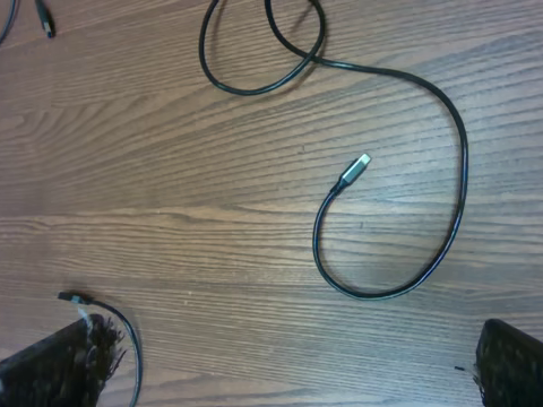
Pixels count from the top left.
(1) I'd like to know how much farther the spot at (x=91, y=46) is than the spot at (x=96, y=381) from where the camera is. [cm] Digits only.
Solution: 34.2
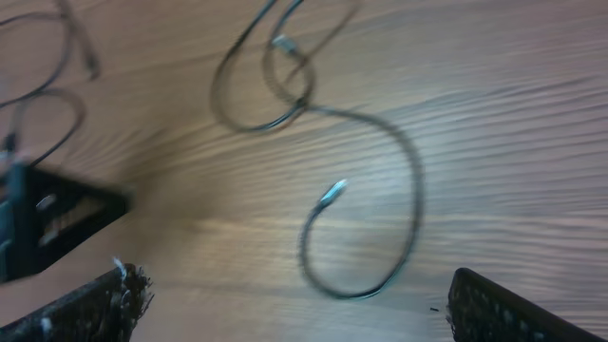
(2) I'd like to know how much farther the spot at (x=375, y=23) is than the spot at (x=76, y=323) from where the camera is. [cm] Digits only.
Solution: 27.8
